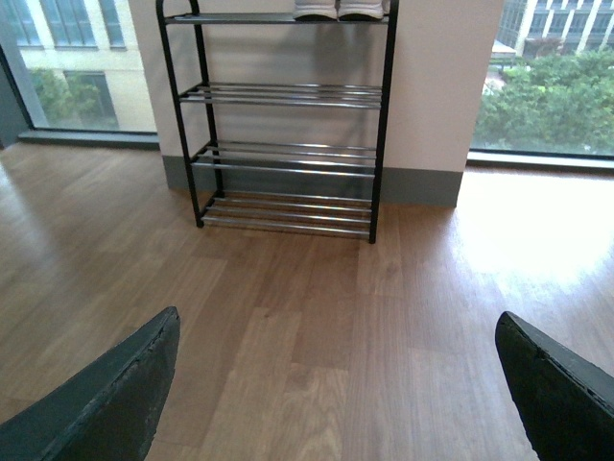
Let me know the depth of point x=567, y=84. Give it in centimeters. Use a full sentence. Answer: Looking through the camera, point x=567, y=84 is about 125.6 cm away.
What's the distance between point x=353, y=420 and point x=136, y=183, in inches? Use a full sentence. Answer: The distance separating point x=353, y=420 and point x=136, y=183 is roughly 42.6 in.
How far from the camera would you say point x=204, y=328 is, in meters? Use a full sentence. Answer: From the viewpoint of this photo, point x=204, y=328 is 0.780 m away.
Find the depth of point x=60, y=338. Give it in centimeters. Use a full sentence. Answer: Point x=60, y=338 is at a depth of 76.0 cm.
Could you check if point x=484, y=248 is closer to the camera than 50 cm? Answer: no
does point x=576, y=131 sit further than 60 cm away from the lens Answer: yes
